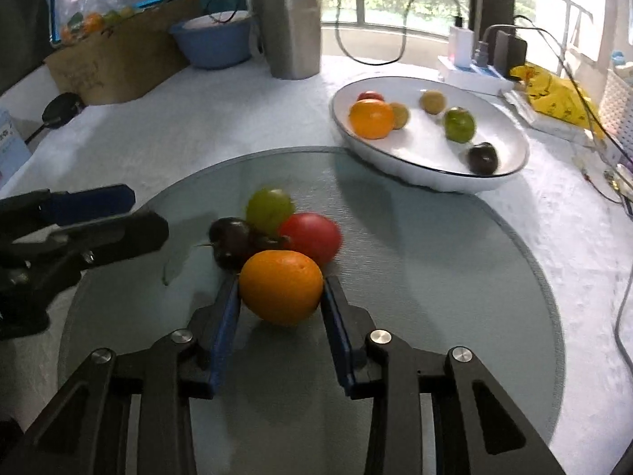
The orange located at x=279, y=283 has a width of 3 centimeters.
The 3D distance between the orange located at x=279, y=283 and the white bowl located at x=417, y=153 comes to 16 centimeters.
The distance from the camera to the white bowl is 20 centimeters.
